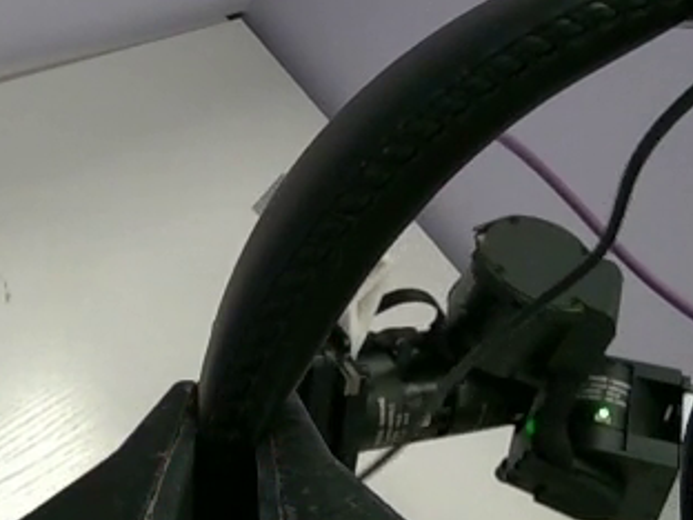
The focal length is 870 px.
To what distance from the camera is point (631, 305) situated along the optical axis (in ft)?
2.886

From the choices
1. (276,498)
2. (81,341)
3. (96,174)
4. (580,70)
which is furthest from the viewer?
(96,174)

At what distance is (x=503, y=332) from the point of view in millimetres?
399

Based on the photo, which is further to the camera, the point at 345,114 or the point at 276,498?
the point at 345,114

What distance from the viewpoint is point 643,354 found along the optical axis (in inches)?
34.98

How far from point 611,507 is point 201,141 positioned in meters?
0.571

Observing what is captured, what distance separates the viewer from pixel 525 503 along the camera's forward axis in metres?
0.823

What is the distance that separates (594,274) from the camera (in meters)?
0.406

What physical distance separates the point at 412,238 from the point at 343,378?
57.4 centimetres

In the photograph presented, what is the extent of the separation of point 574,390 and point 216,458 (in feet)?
1.123

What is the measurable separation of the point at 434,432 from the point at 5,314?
37.5 cm

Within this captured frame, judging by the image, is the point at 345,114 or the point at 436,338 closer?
the point at 345,114

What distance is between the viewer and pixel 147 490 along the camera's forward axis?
0.303ft

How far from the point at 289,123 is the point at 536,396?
1.922ft

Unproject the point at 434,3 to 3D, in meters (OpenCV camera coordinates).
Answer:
(0.086, -0.256, 0.893)

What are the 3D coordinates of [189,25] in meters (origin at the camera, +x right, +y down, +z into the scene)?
(-0.177, -0.262, 0.974)

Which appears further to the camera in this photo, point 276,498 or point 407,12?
point 407,12

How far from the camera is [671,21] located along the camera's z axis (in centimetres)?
11.3

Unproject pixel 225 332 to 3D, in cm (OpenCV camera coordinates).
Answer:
(-1.6, 1.0, 11.6)

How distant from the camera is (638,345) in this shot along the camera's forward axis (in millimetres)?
889

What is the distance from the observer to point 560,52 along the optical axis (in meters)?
0.109

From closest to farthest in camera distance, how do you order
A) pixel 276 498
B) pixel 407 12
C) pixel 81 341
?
pixel 276 498, pixel 81 341, pixel 407 12

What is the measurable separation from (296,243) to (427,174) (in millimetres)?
19
